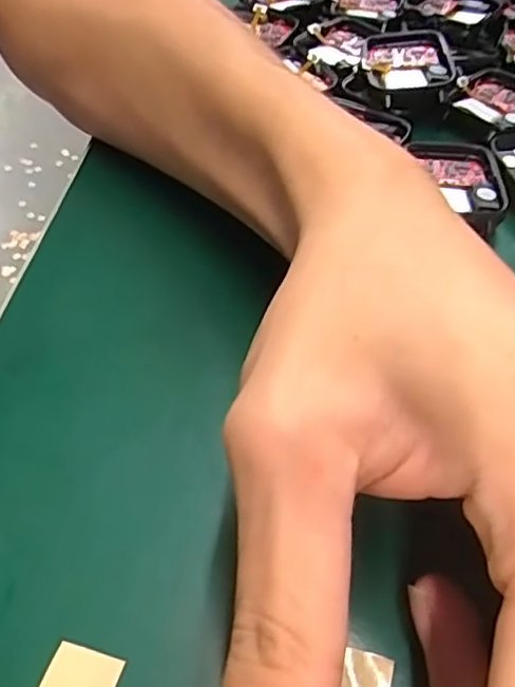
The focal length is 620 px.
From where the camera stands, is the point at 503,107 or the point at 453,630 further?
the point at 503,107

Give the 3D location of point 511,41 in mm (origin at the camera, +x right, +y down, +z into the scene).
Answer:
(121, -143, 304)

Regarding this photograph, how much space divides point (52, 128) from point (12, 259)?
0.460m

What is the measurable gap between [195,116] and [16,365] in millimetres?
94

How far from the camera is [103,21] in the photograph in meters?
0.227

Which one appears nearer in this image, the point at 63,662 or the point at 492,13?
the point at 63,662

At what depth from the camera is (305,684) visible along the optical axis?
95mm

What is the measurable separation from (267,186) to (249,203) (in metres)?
0.013

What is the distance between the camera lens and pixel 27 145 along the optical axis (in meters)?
1.627

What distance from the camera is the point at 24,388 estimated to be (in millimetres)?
186

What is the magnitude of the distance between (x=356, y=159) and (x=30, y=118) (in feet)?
5.622

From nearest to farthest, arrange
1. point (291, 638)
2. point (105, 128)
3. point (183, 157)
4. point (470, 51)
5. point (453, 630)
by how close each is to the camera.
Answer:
point (291, 638) → point (453, 630) → point (183, 157) → point (105, 128) → point (470, 51)

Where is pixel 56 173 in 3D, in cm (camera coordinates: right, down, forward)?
(-49.1, -41.3, 156.5)

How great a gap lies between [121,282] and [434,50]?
0.176 m

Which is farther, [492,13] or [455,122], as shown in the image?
[492,13]

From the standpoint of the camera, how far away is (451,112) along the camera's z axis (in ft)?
0.899

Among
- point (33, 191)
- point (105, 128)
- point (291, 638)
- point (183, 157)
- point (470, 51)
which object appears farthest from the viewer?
point (33, 191)

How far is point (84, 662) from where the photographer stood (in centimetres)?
13.4

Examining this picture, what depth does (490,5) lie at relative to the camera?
0.324 metres

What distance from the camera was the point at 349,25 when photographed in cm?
32.2

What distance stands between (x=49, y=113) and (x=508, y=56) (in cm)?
154.6

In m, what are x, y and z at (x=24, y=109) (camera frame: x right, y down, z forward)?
(-0.610, -0.613, 1.692)

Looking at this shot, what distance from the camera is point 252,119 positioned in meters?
0.175
